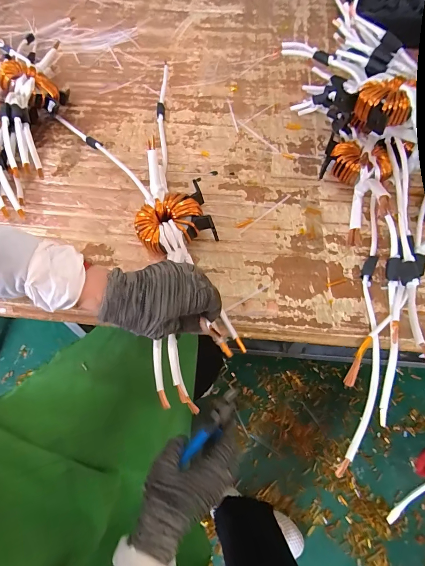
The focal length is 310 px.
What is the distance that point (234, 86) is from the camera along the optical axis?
66.9cm

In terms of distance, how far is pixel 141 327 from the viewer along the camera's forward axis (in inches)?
12.55

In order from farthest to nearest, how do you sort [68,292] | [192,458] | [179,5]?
[179,5], [192,458], [68,292]

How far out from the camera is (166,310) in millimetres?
312

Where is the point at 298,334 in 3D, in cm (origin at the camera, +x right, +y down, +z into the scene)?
(11.1, 6.6, 40.3)

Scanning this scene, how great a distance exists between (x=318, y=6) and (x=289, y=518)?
1.42m

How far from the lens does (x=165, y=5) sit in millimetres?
860

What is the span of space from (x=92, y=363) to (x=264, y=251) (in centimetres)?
30.2

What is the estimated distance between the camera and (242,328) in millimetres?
406

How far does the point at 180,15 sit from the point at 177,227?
0.77 metres

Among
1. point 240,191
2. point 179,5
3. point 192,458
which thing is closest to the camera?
point 192,458

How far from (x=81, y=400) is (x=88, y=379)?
2.9cm

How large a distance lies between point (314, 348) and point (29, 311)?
77.2 centimetres

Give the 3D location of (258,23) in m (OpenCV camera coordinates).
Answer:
(0.118, -0.663, 0.801)

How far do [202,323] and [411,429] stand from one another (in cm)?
98.9

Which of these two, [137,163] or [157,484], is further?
[137,163]

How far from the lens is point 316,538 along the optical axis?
2.796ft

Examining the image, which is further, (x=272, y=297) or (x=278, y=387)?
(x=278, y=387)

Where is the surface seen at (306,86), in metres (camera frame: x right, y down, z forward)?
(0.195, -0.406, 0.647)

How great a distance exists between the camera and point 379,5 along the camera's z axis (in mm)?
740

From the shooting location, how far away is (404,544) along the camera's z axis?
32.85 inches

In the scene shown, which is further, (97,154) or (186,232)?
(97,154)

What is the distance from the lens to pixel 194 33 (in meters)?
0.78
